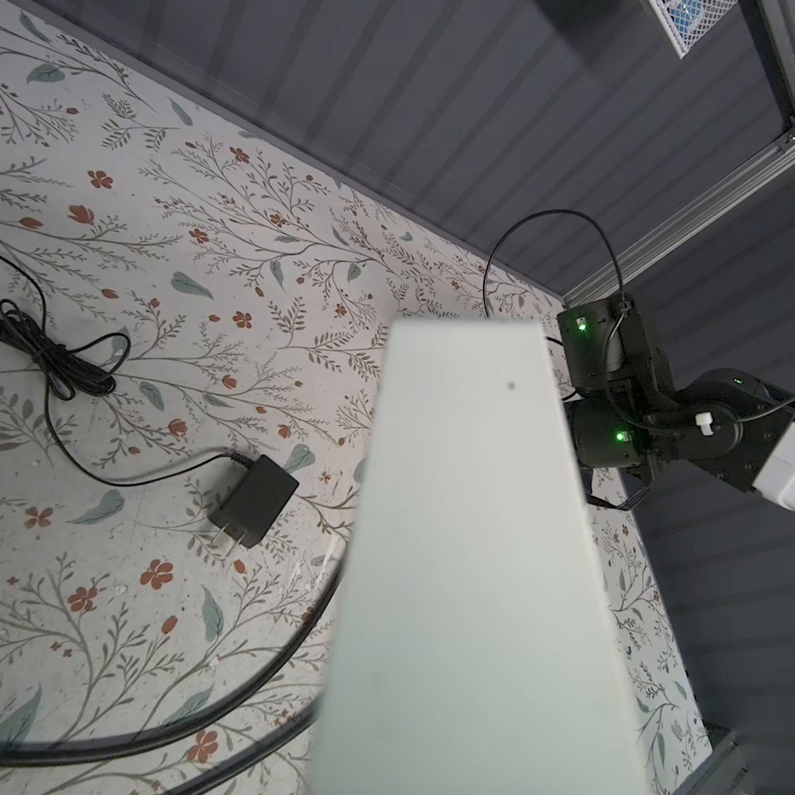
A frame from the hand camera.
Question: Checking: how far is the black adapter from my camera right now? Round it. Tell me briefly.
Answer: The camera is 0.30 m from the black adapter.

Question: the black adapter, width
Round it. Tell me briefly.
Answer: The black adapter: about 0.03 m.

